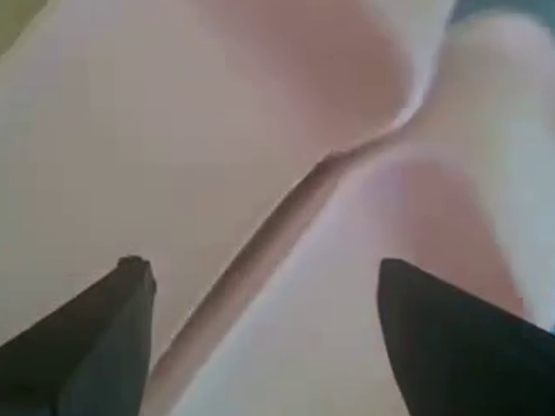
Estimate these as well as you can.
1. Which would the camera see as farther away: the point at (332, 46) or the point at (535, 339)?
the point at (332, 46)
2. i need the depth for the point at (73, 207)
(Unit: cm) No need to be exact. Don't use digits.
fourteen centimetres
3. How far apart are the point at (73, 207) and the point at (332, 46) in real space, point to point? (Unit: cm) No need to be exact. Don't use digits.
eight centimetres
4. Quick one: depth of the point at (90, 357)? (Unit: cm) No need to be exact. Don't use digits.
seven centimetres
5. closer to camera: the point at (38, 188) or the point at (381, 240)?
the point at (38, 188)
6. How far does the camera sit from the point at (10, 104)? (Unit: cm) No need to be exact. Don't use digits.
thirteen centimetres
